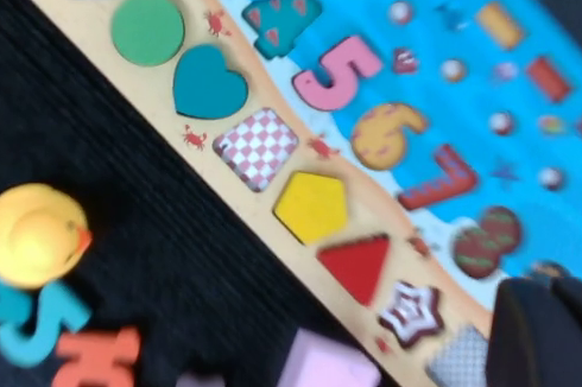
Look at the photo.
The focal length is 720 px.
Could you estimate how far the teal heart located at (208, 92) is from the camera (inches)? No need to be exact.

Around 14 in

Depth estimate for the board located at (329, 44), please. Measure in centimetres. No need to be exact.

Around 35 cm

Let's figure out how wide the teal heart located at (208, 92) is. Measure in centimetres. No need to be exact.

Around 3 cm

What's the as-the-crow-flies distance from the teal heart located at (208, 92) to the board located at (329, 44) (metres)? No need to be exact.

Around 0.06 m

